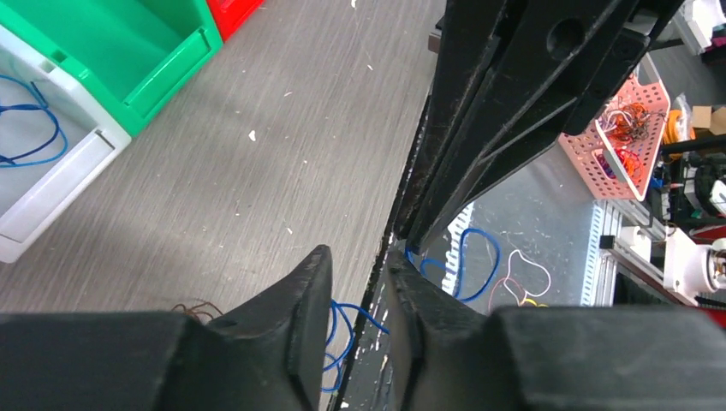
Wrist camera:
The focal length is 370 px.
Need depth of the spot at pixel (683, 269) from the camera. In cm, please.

I'd say 87.8 centimeters.

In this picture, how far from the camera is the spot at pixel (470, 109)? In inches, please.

4.5 inches.

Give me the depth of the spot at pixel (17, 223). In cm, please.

Depth: 24.8 centimeters.

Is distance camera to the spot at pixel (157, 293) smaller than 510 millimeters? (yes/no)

yes

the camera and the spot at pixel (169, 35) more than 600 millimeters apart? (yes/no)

no

